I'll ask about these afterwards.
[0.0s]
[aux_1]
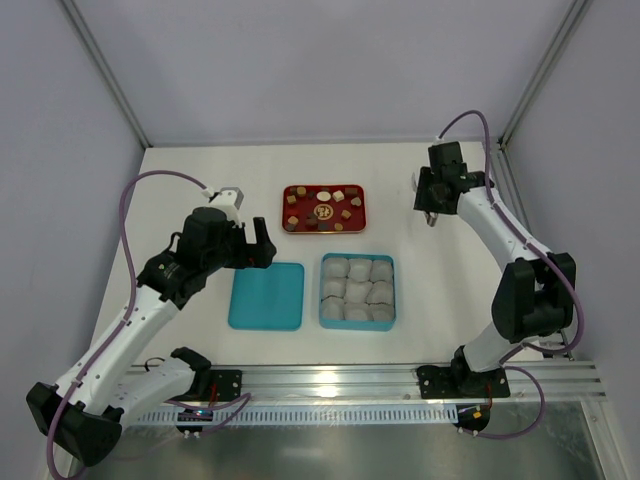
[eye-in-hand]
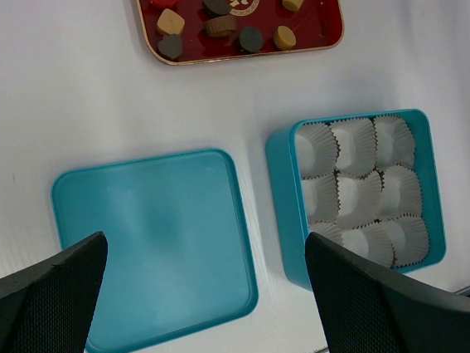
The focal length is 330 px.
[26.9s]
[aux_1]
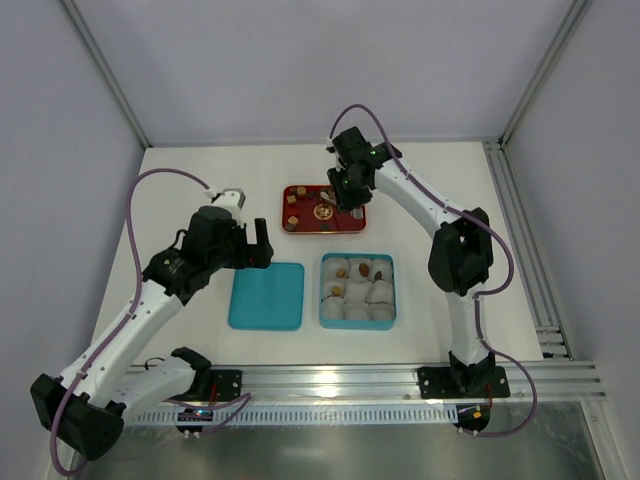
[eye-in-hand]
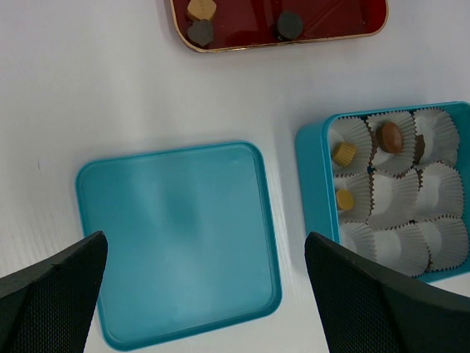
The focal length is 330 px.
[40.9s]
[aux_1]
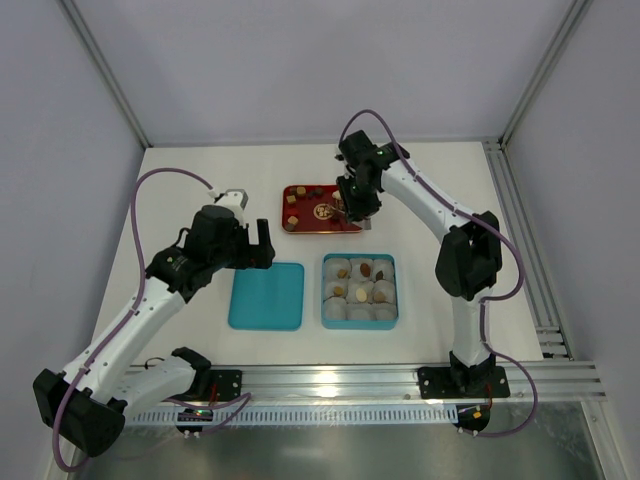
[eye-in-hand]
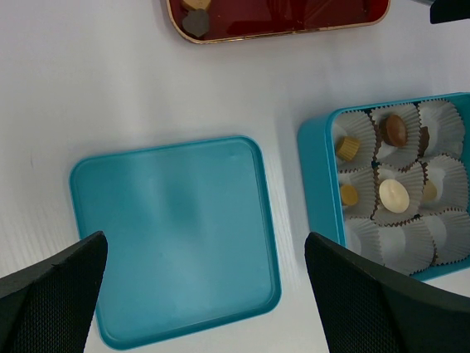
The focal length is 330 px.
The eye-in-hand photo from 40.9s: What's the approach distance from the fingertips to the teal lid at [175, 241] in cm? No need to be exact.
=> 9
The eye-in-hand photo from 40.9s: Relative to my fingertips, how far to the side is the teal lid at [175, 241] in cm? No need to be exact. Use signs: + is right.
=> -3
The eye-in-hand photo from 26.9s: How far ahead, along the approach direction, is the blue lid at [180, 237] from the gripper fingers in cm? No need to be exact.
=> 10
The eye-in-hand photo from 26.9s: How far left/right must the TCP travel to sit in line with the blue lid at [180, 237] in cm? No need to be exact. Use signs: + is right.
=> -3
